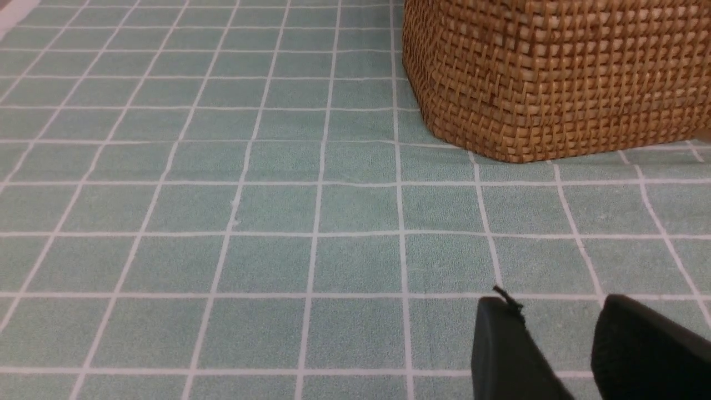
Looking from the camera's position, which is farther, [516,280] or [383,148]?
[383,148]

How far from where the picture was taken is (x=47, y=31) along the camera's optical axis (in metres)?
0.475

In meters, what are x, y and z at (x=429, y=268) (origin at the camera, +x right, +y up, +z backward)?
(0.038, -0.034, -0.274)

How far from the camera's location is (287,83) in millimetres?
408

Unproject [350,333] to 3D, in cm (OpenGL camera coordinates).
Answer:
(-0.4, -6.2, -24.6)

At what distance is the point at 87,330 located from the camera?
0.814 feet

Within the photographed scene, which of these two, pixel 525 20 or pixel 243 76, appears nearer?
pixel 525 20

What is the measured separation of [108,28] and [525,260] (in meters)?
0.432

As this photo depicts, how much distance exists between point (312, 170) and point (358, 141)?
4.3 centimetres

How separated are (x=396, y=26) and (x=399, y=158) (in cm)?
19.4

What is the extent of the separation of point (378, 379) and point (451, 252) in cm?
8.6

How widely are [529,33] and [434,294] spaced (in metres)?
0.149

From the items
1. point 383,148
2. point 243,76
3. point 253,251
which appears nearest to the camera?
point 253,251

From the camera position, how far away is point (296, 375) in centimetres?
23.1

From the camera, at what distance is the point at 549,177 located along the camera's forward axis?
0.325 meters

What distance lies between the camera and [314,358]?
23.7 centimetres

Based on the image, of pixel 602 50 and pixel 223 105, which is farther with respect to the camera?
pixel 223 105

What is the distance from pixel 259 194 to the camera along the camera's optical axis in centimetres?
31.6

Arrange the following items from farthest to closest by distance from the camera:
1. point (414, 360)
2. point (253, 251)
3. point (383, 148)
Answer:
point (383, 148) → point (253, 251) → point (414, 360)

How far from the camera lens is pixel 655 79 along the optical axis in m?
0.302

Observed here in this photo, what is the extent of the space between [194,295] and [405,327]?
0.110m

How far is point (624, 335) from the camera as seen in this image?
105 millimetres

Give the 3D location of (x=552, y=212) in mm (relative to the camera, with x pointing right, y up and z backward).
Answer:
(116, -4, -303)
